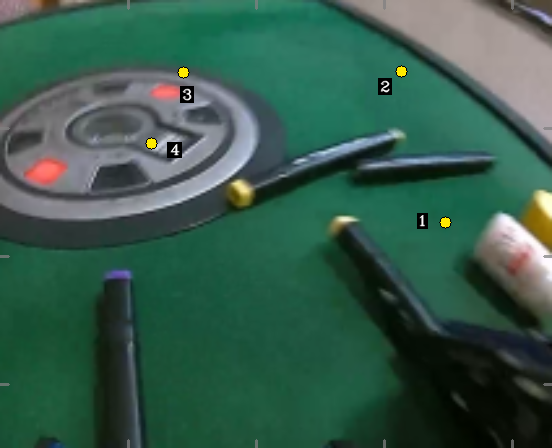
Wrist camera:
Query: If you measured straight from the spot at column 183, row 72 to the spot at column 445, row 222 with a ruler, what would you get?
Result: 24.7 cm.
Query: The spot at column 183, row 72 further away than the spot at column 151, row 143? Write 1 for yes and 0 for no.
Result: 1
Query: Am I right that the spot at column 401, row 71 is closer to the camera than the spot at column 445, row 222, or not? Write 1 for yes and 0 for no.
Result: 0
